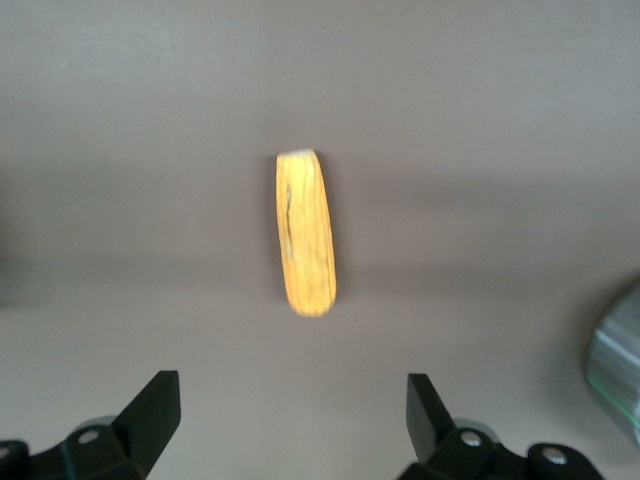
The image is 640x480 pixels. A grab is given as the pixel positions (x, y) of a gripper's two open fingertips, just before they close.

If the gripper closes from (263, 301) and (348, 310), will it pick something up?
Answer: No

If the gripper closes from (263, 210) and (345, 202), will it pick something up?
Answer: Yes

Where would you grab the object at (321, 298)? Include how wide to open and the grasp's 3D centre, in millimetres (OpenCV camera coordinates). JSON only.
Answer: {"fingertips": [[271, 234], [342, 228]], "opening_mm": 69, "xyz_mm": [-15, -10, 375]}

